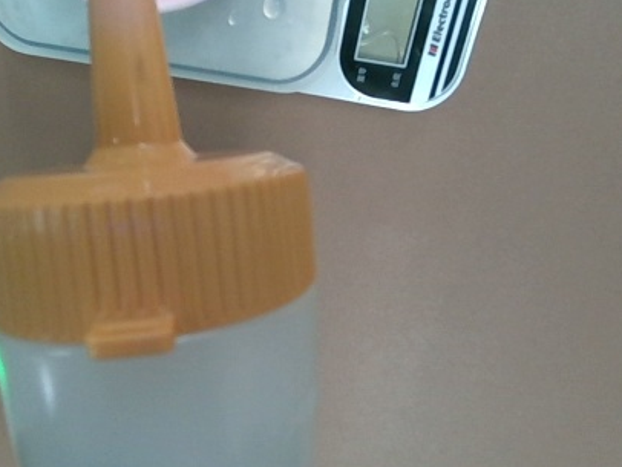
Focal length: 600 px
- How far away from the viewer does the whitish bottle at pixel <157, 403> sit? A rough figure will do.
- The whitish bottle at pixel <157, 403> sits about 8cm away.
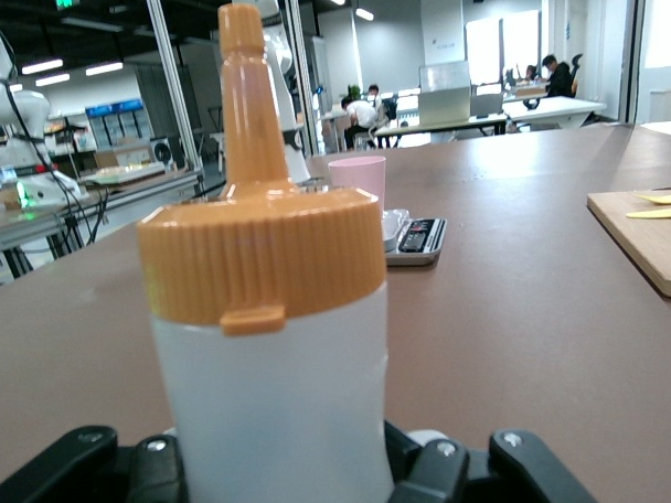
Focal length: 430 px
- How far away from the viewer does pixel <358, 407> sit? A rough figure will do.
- Pixel <358, 407> sits about 9cm away.
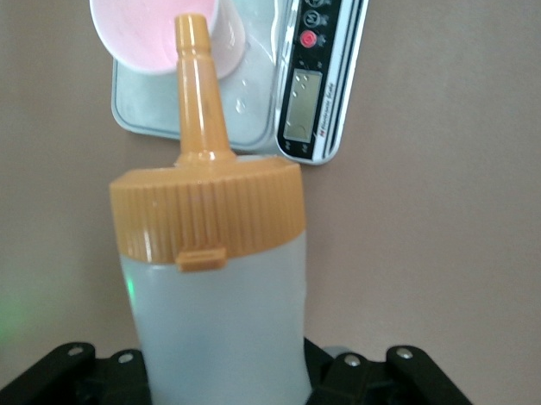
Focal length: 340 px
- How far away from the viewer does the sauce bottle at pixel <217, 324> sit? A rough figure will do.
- The sauce bottle at pixel <217, 324> sits about 8cm away.
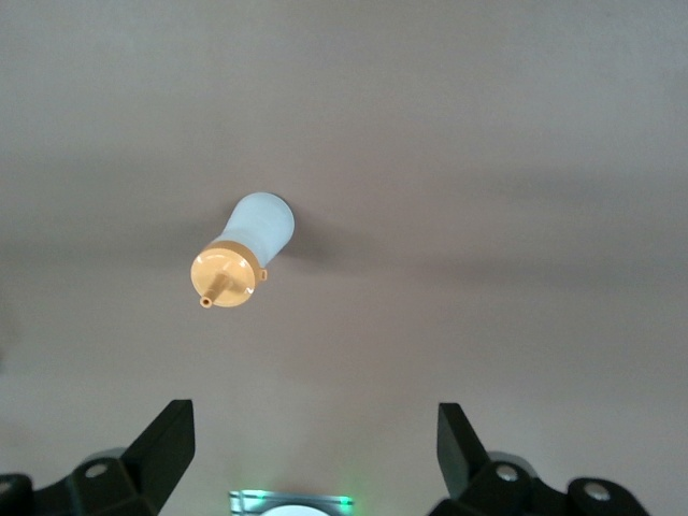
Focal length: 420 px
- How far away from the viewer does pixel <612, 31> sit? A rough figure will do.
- Pixel <612, 31> sits about 39cm away.
